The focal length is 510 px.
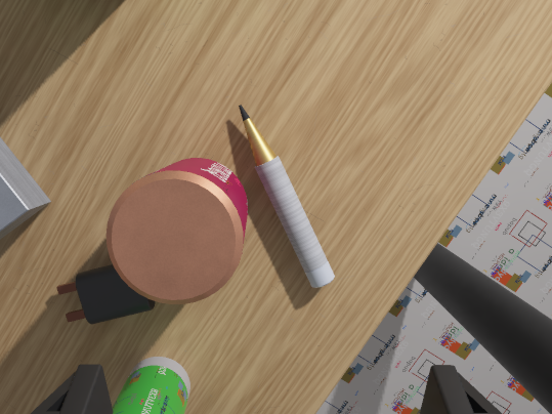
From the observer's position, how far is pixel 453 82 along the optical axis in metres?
0.368

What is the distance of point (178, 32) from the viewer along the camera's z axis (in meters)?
0.356

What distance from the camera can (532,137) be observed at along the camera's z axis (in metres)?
1.227

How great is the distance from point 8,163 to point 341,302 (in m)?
0.263

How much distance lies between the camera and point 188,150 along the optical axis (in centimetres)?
37.0

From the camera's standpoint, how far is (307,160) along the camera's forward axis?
37.4 centimetres

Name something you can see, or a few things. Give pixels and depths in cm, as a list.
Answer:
- marker (288, 207): 36.0 cm
- bottle (150, 407): 32.7 cm
- can (179, 231): 26.8 cm
- plug (103, 296): 36.5 cm

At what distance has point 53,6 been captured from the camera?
35.1 centimetres

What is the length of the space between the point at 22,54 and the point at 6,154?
0.071 metres

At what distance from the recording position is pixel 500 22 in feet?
1.189

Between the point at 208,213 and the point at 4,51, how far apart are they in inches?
8.38

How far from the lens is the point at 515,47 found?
36.5 centimetres

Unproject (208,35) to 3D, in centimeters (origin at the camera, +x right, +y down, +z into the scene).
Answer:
(-4.8, -12.1, 35.7)

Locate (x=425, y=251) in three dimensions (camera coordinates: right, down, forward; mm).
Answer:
(113, 34, 388)
